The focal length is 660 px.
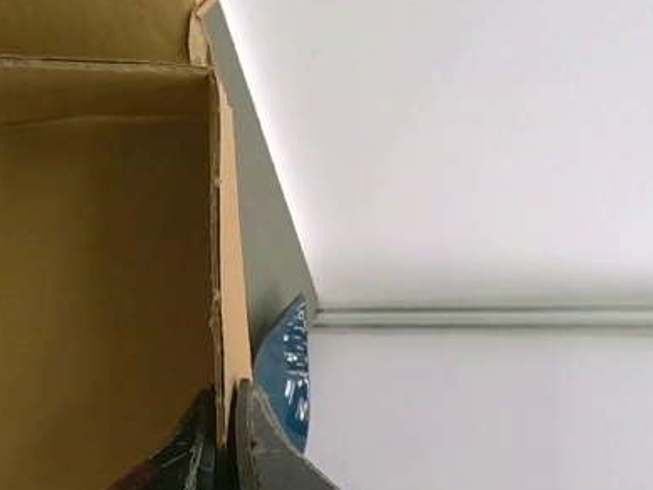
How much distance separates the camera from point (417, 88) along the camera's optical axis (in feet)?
2.124

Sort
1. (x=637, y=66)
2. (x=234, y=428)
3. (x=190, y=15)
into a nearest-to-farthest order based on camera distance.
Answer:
(x=234, y=428) → (x=190, y=15) → (x=637, y=66)

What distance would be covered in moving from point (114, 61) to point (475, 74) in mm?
516

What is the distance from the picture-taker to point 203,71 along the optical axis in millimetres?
163

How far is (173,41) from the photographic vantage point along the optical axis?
6.15 inches

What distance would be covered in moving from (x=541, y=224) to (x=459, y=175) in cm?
10.6

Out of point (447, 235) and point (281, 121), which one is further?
point (447, 235)

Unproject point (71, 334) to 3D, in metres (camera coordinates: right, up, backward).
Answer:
(-0.070, -0.024, -0.172)

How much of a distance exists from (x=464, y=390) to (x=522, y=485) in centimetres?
13.1

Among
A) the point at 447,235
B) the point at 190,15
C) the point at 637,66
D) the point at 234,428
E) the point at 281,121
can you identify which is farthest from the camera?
the point at 447,235

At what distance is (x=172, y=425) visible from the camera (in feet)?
0.540

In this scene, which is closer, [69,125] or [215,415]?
[215,415]

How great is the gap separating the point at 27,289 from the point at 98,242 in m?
0.024

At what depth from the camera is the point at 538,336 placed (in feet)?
2.611

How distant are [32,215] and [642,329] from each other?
0.742m

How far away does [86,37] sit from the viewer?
0.154 meters

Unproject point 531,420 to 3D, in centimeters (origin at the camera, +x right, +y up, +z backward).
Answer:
(21.5, -18.6, -71.1)

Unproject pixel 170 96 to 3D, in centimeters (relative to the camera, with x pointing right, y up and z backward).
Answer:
(-4.1, 3.9, -17.2)

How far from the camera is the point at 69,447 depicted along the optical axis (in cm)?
16.5

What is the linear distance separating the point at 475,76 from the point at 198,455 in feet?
1.919

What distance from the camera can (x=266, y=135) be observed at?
690 millimetres

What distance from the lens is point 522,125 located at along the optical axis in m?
0.657
